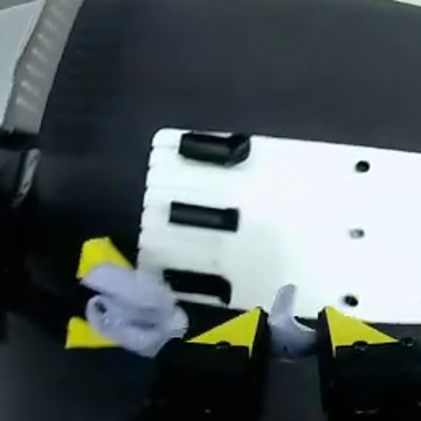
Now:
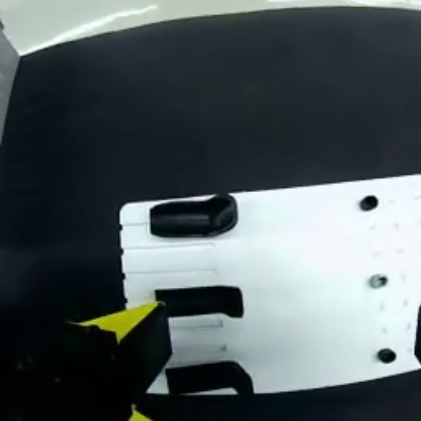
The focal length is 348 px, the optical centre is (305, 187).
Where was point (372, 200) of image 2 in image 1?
[365, 165]
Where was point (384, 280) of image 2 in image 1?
[362, 234]
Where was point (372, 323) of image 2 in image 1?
[345, 268]
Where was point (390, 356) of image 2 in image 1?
[354, 302]
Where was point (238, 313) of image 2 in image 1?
[233, 231]
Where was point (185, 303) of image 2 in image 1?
[193, 217]
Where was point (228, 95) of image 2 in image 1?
[265, 55]
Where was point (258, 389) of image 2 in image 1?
[233, 303]
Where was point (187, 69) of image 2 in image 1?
[234, 27]
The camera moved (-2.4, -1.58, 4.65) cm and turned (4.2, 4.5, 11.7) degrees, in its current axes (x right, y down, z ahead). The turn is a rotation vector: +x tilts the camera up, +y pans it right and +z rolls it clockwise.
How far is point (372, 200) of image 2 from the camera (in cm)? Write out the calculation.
Match in image 1: (365, 165)
Lens distortion: small
Corrected for the turn = (365, 165) rotated by (-4.2, -4.5, -11.7) degrees = (334, 182)
Disparity in x = 334 − 372 = -38 px
Pixels from centre = 334 − 305 = 29 px
Depth = (focal length × move right − pixels from centre × move ahead) / disparity = (348 × (-2.4) − 29 × 4.65) / (-38) = (-835.2 − 134.85) / (-38) = -970.05 / (-38) = 25.5 cm
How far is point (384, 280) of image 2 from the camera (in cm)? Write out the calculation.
Match in image 1: (362, 234)
Lens distortion: too large to triangulate
Depth ≈ 25.1 cm
